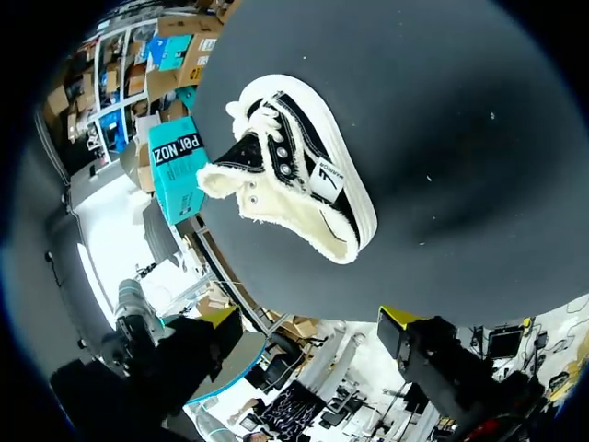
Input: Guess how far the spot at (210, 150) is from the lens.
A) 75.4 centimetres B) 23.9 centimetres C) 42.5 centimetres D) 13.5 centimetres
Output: C
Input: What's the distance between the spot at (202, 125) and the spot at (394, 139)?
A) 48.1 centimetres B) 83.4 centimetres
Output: A
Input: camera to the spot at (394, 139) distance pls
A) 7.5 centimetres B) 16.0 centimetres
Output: B
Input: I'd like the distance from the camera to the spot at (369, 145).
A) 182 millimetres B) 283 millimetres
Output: A
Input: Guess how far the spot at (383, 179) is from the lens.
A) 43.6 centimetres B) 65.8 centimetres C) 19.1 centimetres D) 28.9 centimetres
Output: C
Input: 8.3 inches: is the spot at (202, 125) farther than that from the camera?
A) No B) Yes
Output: B
